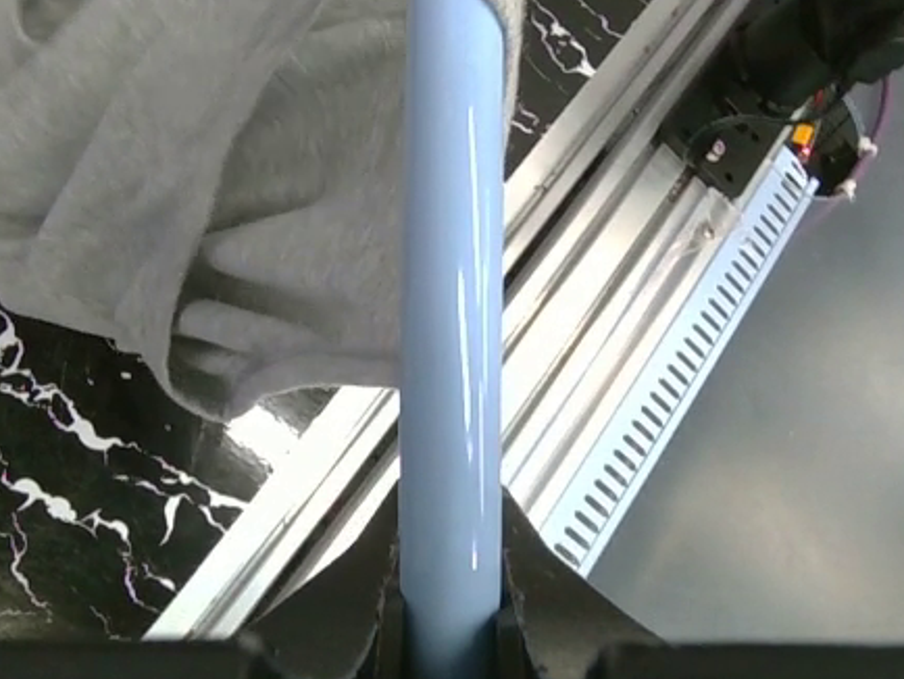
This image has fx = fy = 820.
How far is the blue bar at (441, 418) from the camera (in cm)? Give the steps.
Real span ≈ 1.1 cm
Edges: (400, 418), (498, 419)
Span in pixels = √((498 - 400)² + (419 - 418)²) = 98 px
Distance = focal length × real span / span in pixels = 820 × 1.1 / 98 = 9.2 cm
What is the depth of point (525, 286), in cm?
46.4
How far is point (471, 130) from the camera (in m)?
0.095
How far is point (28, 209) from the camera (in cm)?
28.9
